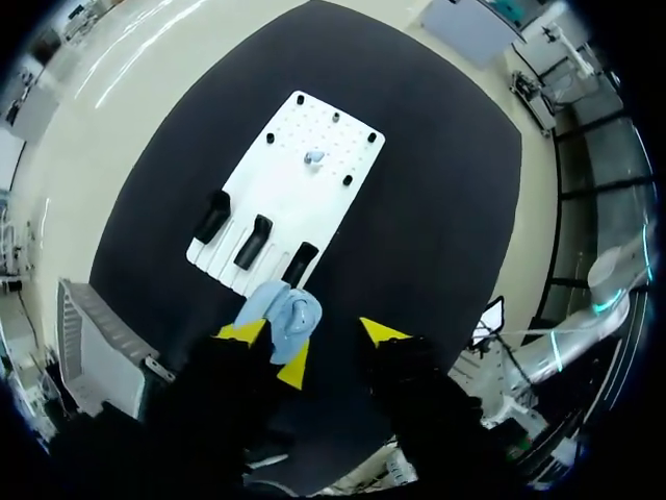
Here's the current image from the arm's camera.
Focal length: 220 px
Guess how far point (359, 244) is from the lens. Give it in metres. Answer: Roughly 0.287 metres from the viewpoint.
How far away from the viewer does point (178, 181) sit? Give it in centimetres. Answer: 26.4 centimetres from the camera.
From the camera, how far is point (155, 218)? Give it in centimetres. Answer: Its depth is about 25.8 centimetres.
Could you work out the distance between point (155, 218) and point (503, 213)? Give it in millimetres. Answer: 611 millimetres
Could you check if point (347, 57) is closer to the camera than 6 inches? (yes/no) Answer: no
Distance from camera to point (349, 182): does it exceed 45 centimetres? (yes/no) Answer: no
